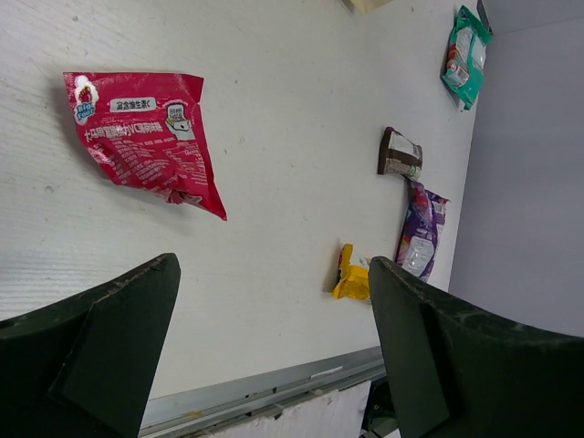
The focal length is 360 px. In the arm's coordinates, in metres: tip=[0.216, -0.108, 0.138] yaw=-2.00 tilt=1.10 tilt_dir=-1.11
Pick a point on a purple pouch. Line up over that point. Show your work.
Purple pouch: pixel (424, 221)
Spot straight below the gripper: (126, 234)
Gap right in the picture: about 0.427 m
Gap up in the picture: about -0.025 m, after correcting for the viewing angle (in raw pixels, the point is above the landing spot)
Picture right, in the arm's axes = (cos(yaw), sin(yaw)) = (cos(-2.00), sin(-2.00)) = (-0.416, -0.909)
Picture up, in the arm's axes = (-sin(yaw), cos(yaw)) = (0.909, -0.416)
Move = gap right * picture right + gap up * picture up = 0.427 * (-0.416, -0.909) + (-0.025) * (0.909, -0.416) = (-0.200, -0.378) m
Target = tip + move = (0.216, -0.108) + (-0.200, -0.378) = (0.016, -0.486) m
Length of the move = sqrt((-0.200)^2 + (-0.378)^2) = 0.428 m
Already lined up (within 0.02 m)? 0.428 >= 0.02, so no
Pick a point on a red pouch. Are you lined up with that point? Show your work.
Red pouch: pixel (139, 120)
Spot straight below the gripper: (126, 234)
Gap right in the picture: about 0.006 m
Gap up in the picture: about 0.070 m
Picture right, in the arm's axes = (cos(yaw), sin(yaw)) = (cos(-2.00), sin(-2.00)) = (-0.416, -0.909)
Picture up, in the arm's axes = (-sin(yaw), cos(yaw)) = (0.909, -0.416)
Move = gap right * picture right + gap up * picture up = 0.006 * (-0.416, -0.909) + 0.070 * (0.909, -0.416) = (0.061, -0.035) m
Target = tip + move = (0.216, -0.108) + (0.061, -0.035) = (0.277, -0.143) m
Length of the move = sqrt(0.061^2 + (-0.035)^2) = 0.070 m
Lined up (within 0.02 m)? 0.070 >= 0.02, so no
